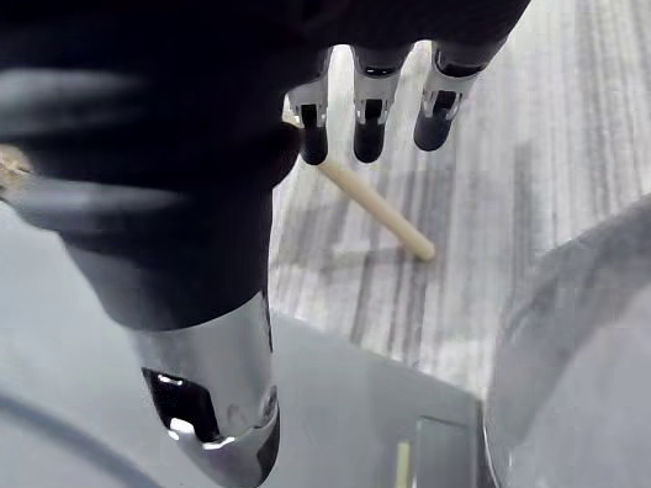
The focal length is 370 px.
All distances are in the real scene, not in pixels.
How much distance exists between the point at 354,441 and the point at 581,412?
0.426 feet

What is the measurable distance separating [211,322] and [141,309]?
0.011 meters

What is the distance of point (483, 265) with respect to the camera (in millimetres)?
446

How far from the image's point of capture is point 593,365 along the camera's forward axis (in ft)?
0.423

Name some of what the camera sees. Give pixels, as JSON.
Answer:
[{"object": "pale wooden chair leg", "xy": [375, 211]}]

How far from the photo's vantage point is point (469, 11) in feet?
0.227

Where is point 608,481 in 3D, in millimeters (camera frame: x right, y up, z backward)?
(89, -75, -116)

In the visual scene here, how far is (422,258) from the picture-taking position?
505 mm

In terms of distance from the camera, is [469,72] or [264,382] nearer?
[264,382]

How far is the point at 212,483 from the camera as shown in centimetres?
15.3

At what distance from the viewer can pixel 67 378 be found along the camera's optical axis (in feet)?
0.408

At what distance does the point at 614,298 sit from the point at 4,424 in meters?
0.203

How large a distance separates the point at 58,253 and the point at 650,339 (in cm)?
20.6

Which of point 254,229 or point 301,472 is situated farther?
point 301,472

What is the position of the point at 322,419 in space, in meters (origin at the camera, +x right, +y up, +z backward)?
(-0.002, -0.097, -0.206)

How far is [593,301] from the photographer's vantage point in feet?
0.454

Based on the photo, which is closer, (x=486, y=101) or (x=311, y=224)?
(x=486, y=101)

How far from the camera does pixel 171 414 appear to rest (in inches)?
2.79
